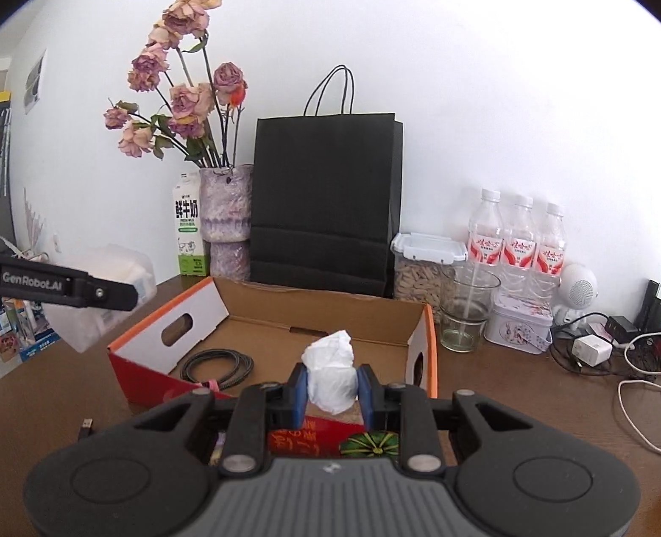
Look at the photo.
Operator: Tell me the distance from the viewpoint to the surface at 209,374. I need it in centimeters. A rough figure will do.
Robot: 36
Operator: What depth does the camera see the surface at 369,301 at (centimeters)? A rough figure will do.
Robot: 43
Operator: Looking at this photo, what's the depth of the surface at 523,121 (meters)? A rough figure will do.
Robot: 0.44
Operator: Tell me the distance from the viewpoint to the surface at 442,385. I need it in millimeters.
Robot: 355
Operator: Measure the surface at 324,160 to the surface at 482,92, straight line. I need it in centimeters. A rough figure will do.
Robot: 32
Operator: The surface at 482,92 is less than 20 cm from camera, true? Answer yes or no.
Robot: No
